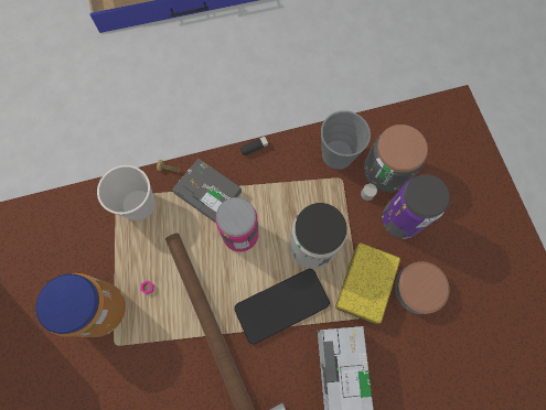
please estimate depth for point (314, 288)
About 77.0 centimeters

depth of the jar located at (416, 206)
About 67.2 centimeters

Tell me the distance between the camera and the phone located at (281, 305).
About 76.2 centimeters

